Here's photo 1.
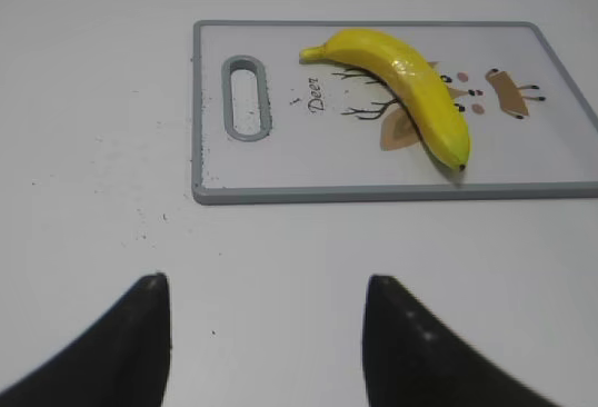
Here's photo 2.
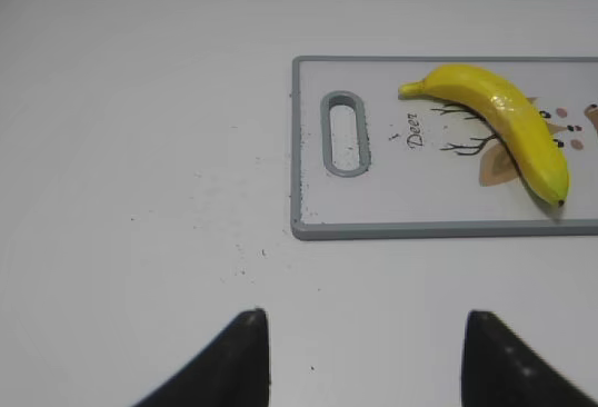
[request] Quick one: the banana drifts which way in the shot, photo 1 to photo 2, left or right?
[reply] Right.
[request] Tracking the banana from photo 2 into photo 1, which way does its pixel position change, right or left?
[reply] Left.
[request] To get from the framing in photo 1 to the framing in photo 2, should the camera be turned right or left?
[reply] Left.
